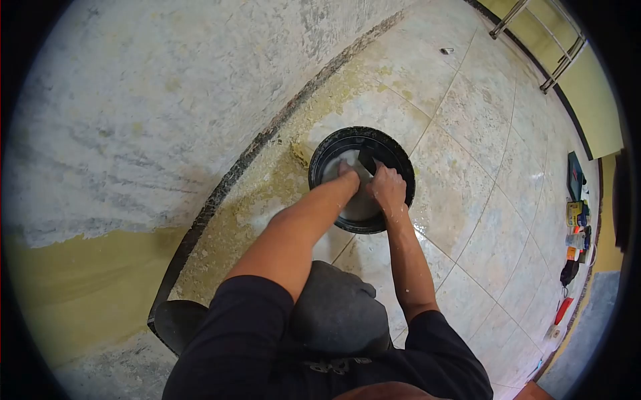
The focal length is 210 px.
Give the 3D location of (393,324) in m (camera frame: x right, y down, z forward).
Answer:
(0.279, 0.449, 0.604)

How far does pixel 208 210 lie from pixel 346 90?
65.7cm

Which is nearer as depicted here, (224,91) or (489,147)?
(224,91)

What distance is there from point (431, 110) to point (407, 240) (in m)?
0.593

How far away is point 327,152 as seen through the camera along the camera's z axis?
0.480 meters

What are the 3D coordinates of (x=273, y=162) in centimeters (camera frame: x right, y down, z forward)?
(-14.6, -13.1, 67.8)

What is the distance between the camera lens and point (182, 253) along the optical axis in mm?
623

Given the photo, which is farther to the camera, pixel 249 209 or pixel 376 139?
pixel 249 209

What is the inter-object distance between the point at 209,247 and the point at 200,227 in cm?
8.6

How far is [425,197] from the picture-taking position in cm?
64.0

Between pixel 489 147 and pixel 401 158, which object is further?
pixel 489 147

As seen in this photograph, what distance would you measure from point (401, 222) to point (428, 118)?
20.77 inches

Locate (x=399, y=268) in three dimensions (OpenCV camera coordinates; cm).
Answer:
(17.0, 13.8, 37.8)

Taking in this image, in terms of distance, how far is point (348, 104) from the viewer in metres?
0.681

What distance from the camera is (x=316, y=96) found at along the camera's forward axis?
2.253 ft

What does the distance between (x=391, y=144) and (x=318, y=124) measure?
0.320 m

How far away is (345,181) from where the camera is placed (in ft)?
1.324

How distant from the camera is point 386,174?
0.411m

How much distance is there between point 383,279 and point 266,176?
0.526 meters

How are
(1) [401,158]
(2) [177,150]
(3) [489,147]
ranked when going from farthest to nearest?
(3) [489,147]
(1) [401,158]
(2) [177,150]

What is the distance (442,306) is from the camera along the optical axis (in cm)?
59.9

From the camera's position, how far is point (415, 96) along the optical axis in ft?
2.197

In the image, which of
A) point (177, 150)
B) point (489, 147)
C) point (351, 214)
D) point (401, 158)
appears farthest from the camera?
point (489, 147)
